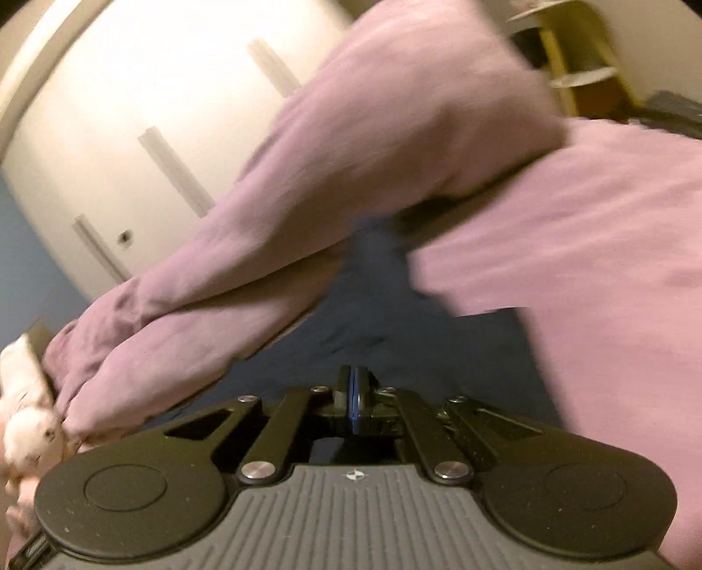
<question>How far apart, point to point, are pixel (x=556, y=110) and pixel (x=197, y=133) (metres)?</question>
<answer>1.809</answer>
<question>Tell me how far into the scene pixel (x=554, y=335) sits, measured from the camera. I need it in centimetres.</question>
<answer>14.6</answer>
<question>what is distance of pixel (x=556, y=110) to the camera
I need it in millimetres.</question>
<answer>279</answer>
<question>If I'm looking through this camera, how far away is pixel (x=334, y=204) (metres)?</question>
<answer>0.301</answer>
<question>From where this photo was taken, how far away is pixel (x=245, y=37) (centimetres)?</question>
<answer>129.9</answer>
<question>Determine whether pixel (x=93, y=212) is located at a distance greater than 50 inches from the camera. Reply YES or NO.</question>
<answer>YES.</answer>
